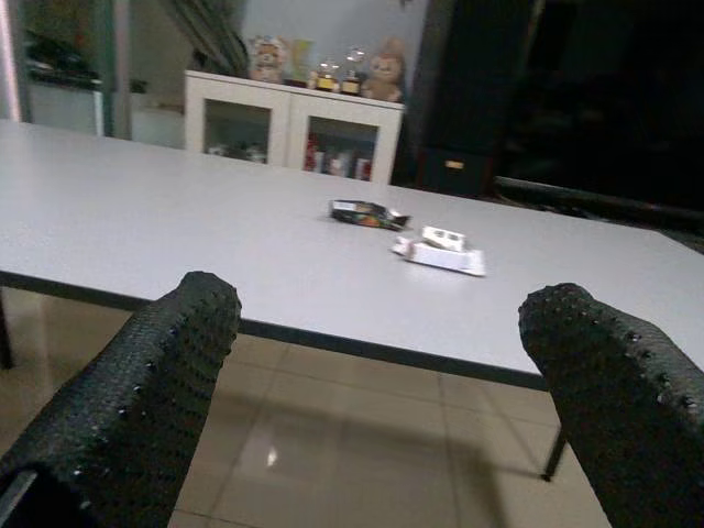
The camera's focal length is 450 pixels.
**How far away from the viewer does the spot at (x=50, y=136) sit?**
Depth: 93.9 cm.

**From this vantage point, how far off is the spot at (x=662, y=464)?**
I'd estimate 6.3 cm.

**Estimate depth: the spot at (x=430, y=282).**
Roughly 50.7 cm from the viewpoint.

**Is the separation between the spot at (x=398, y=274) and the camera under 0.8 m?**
Yep.

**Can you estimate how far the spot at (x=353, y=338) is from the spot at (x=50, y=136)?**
It comes to 92.1 cm.

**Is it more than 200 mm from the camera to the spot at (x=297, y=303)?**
Yep.

